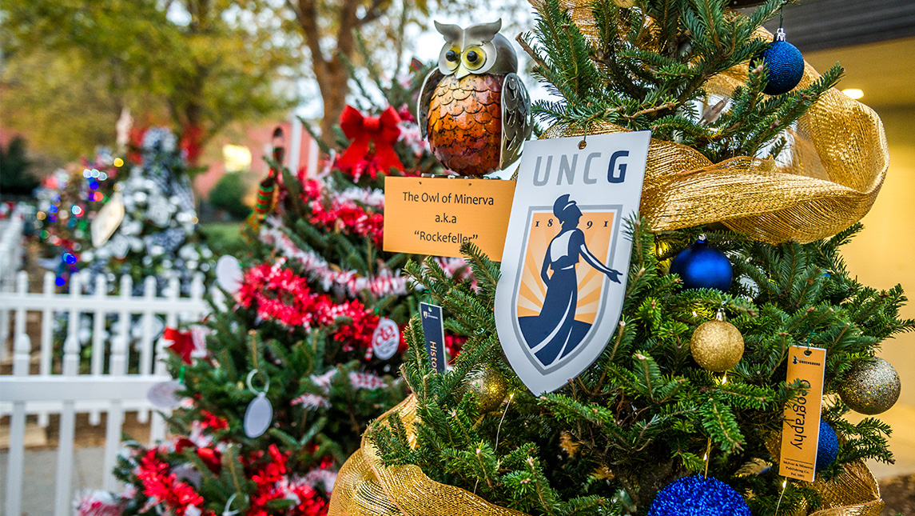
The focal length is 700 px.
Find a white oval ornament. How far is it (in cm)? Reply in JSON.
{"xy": [258, 410], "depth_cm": 126.0}
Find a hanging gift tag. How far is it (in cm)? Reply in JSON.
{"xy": [802, 414], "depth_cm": 69.1}
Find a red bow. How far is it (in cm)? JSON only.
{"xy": [372, 134], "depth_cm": 124.8}
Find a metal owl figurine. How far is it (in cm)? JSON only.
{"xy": [475, 102], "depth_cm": 82.1}
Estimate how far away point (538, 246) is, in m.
0.71
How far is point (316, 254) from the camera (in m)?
1.37
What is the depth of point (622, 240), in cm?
66.6
